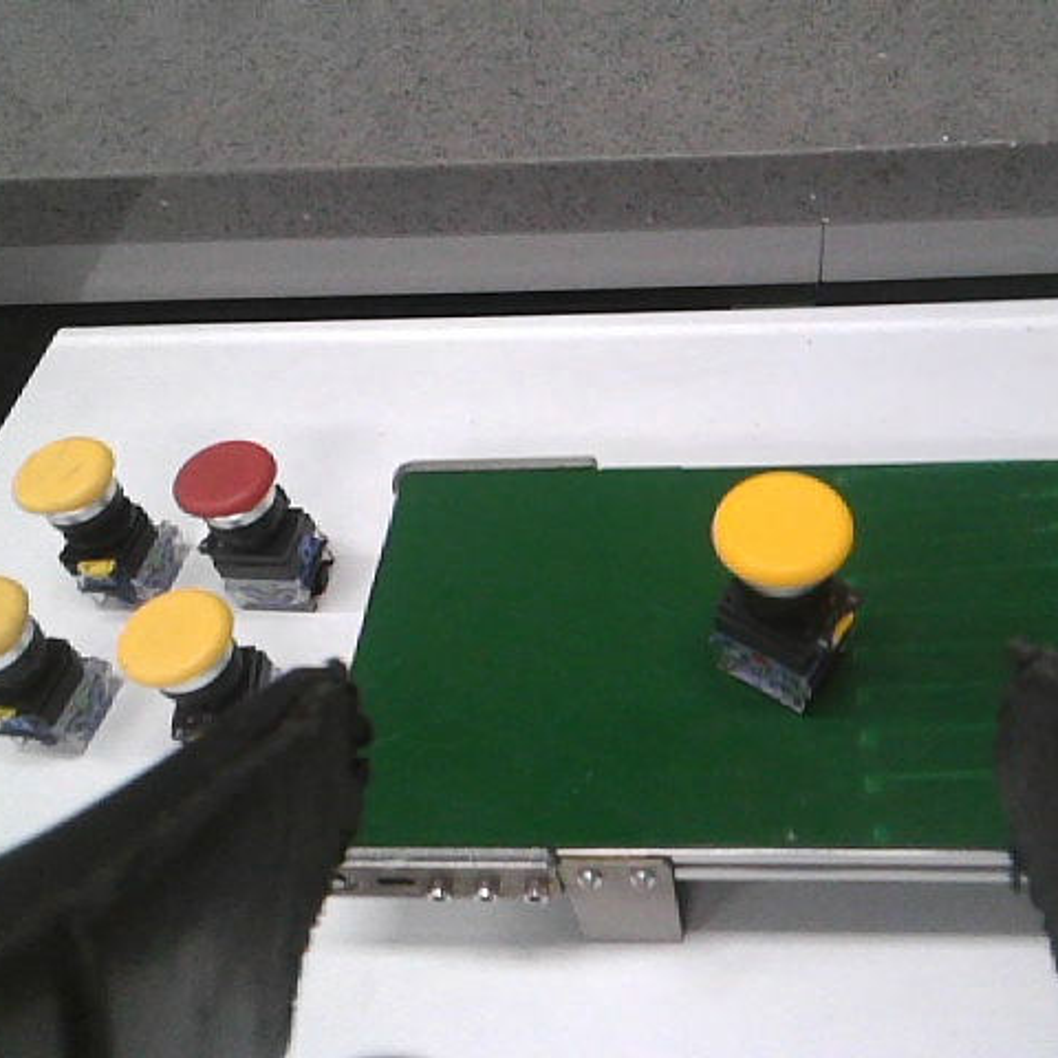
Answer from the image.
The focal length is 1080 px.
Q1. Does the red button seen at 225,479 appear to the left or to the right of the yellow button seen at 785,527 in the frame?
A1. left

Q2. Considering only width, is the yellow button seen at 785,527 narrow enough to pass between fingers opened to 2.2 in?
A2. yes

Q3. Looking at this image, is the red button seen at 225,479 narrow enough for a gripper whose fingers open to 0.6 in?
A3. no

